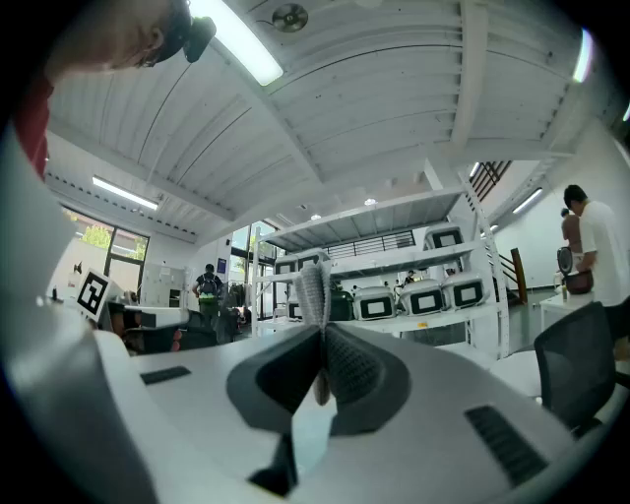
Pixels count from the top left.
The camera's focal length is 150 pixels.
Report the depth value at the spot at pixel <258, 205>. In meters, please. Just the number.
2.533
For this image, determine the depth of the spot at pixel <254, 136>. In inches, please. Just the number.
54.3
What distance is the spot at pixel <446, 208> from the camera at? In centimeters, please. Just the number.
111.4
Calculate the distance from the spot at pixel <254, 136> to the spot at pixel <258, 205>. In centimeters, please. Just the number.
130.8
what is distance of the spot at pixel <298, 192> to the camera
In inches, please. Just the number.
87.0
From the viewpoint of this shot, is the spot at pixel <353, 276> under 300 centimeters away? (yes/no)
yes
